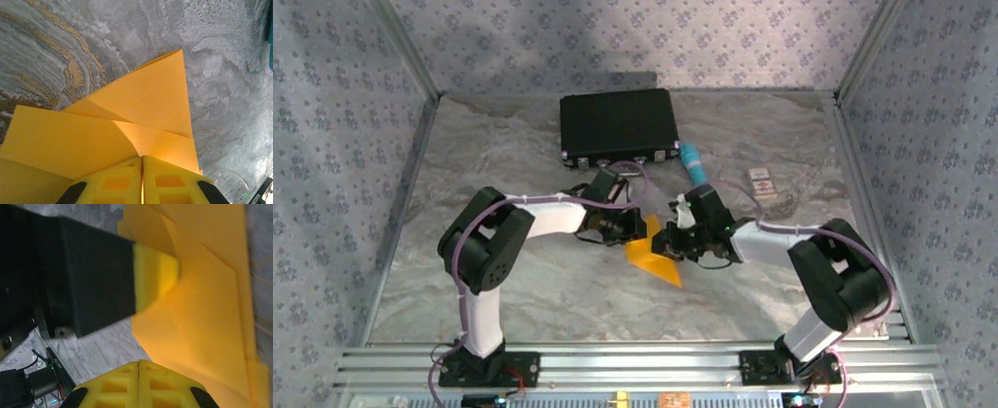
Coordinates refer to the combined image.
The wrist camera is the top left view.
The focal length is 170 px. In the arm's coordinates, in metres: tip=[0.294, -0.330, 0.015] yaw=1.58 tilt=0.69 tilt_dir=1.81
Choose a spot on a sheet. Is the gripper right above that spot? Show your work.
Sheet: at (153, 97)
Going straight down, the gripper lands at: (140, 164)
Offset right in the image ~ 0.006 m
Offset up in the image ~ 0.038 m
Image right, in the arm's axes = (cos(yaw), sin(yaw)) = (cos(1.58), sin(1.58)) = (-0.009, 1.000)
Image up, in the arm's axes = (-sin(yaw), cos(yaw)) = (-1.000, -0.009)
Move = offset right * image right + offset up * image up = 0.006 * (-0.009, 1.000) + 0.038 * (-1.000, -0.009) = (-0.038, 0.006) m
Target = tip + move = (0.294, -0.330) + (-0.038, 0.006) = (0.256, -0.324) m
Length of the move = sqrt((-0.038)**2 + 0.006**2) = 0.038 m
Lined up (within 0.02 m)? 0.038 >= 0.02, so no
